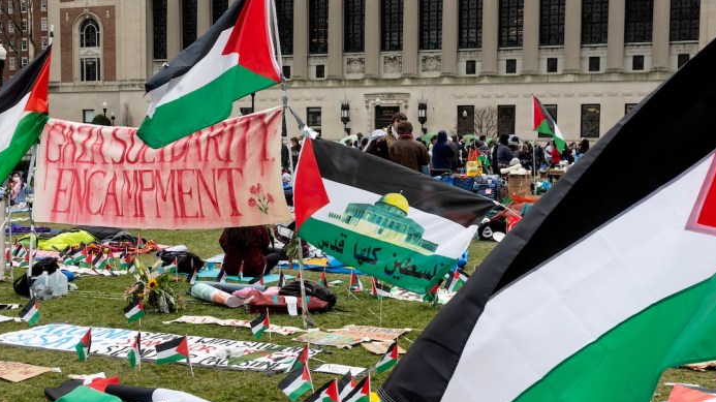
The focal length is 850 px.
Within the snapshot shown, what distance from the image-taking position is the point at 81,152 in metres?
12.2

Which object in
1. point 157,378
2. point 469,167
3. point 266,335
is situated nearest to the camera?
point 157,378

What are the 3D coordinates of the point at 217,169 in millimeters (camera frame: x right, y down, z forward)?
(-1882, -416, 11339)

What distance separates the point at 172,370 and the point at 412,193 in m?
2.92

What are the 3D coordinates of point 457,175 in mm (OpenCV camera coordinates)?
(2651, -691, 22605)

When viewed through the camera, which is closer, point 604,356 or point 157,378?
point 604,356

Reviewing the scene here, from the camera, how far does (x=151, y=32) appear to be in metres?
68.8

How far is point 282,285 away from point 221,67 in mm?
3664

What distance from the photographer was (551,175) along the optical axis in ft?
81.4

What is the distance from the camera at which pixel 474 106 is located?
59.2 m

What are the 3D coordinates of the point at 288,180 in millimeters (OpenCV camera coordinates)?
(-1702, -509, 20814)

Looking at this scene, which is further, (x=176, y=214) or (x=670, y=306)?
(x=176, y=214)

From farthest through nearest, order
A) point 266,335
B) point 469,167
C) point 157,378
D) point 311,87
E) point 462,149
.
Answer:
1. point 311,87
2. point 462,149
3. point 469,167
4. point 266,335
5. point 157,378

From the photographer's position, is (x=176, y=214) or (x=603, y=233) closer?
(x=603, y=233)

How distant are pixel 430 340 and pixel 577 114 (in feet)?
182

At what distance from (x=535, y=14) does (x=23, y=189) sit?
4041 cm

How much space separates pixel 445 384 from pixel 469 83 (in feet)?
187

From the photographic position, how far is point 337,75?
2477 inches

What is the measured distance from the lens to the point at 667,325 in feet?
11.2

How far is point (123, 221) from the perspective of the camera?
1203cm

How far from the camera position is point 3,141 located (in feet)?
37.8

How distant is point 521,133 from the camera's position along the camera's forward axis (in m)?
58.2

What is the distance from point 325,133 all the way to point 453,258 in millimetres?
55991
